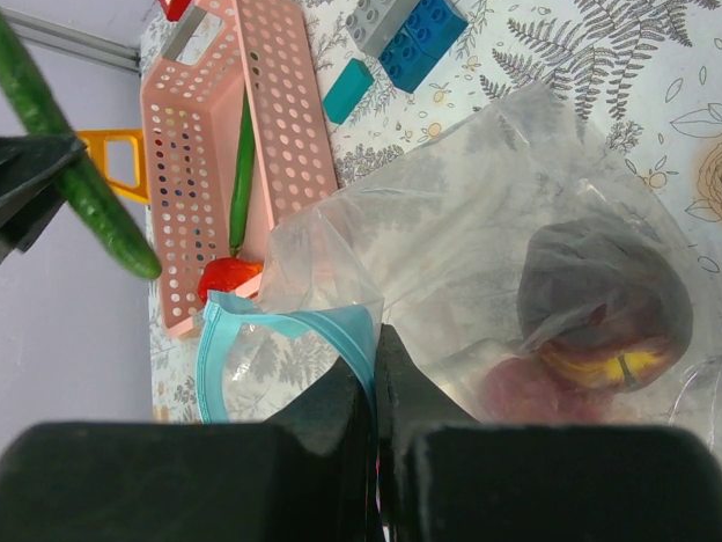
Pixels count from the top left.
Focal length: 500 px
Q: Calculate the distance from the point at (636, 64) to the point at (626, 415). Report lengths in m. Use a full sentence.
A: The distance from the point at (636, 64) to the point at (626, 415) is 0.185 m.
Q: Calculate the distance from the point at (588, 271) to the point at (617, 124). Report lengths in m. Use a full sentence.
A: The distance from the point at (588, 271) to the point at (617, 124) is 0.085 m.
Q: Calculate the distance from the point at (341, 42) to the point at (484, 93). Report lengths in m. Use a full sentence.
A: The distance from the point at (341, 42) to the point at (484, 93) is 0.171 m.
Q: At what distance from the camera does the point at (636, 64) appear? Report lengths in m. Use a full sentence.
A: In this image, the depth of the point at (636, 64) is roughly 0.262 m.
